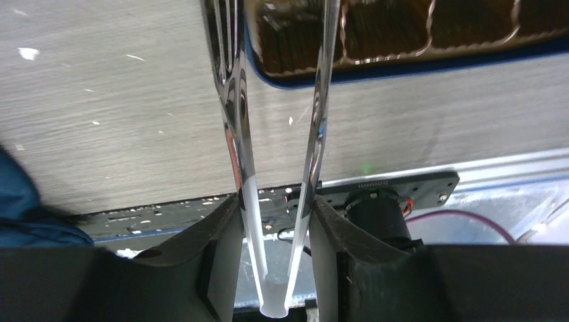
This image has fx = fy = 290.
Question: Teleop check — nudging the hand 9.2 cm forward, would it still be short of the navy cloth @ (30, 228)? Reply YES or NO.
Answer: NO

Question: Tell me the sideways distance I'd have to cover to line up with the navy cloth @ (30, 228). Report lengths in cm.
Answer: left by 25

